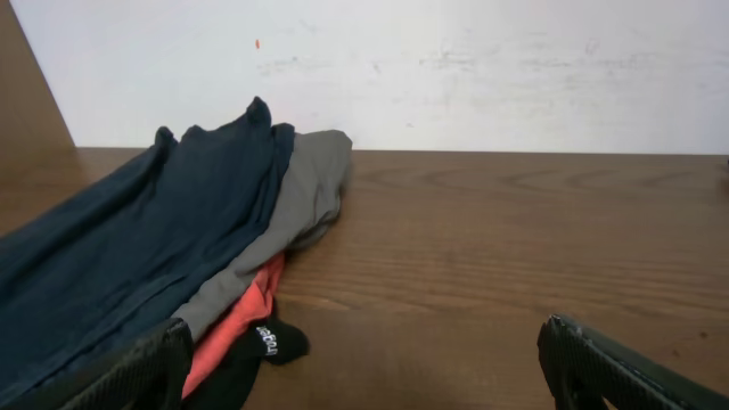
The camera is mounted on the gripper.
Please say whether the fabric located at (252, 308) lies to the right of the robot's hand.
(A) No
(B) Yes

(A)

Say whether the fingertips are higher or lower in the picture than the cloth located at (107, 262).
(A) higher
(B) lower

(B)

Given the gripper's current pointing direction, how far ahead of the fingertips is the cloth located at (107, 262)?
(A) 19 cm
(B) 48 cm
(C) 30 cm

(A)

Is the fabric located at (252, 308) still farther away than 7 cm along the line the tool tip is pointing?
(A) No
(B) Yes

(B)

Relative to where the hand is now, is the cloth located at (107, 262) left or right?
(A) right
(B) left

(B)

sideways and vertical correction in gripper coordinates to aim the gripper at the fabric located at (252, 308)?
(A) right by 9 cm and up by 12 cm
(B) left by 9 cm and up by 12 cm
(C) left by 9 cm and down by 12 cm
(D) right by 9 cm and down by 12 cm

(C)

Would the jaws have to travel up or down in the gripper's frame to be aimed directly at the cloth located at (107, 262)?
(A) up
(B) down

(B)

